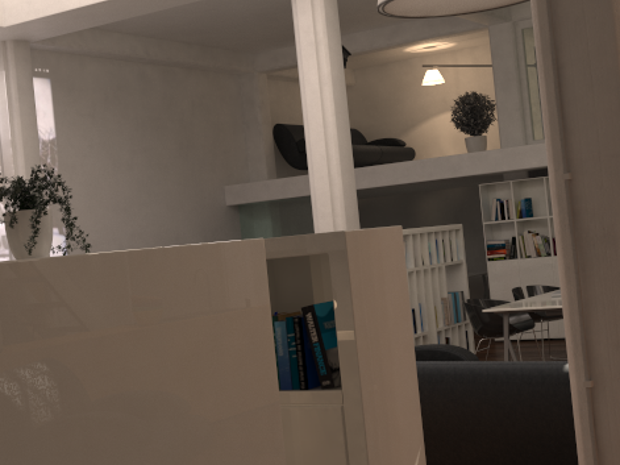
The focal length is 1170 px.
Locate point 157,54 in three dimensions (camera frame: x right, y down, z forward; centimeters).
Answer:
(-244, -284, 1850)

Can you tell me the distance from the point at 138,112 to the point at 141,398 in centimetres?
1539

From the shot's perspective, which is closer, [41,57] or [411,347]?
[411,347]

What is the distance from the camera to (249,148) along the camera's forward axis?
21.2m

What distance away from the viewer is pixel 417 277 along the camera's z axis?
1475 centimetres

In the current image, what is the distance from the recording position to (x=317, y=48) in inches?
523

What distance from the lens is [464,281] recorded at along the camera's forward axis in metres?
15.9

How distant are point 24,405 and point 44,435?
0.11 metres

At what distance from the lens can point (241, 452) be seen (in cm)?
392

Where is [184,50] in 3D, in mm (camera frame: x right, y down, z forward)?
(-2067, -3004, 19188)

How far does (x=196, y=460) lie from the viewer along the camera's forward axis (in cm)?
369

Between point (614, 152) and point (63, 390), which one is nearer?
point (63, 390)

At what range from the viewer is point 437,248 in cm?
1529

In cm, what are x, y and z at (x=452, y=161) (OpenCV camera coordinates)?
(218, -110, 1842)

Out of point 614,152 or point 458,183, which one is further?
point 458,183

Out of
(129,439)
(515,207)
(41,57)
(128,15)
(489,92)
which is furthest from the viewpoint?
(489,92)

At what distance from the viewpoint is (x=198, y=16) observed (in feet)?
56.2

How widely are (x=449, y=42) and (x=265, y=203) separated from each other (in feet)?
16.2

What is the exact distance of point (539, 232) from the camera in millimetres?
18605

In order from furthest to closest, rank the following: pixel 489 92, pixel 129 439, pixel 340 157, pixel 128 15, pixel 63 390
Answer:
pixel 489 92, pixel 128 15, pixel 340 157, pixel 129 439, pixel 63 390

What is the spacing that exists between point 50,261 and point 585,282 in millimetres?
3031

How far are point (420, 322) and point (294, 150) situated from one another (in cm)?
759

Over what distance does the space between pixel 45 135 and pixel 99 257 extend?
1361 centimetres
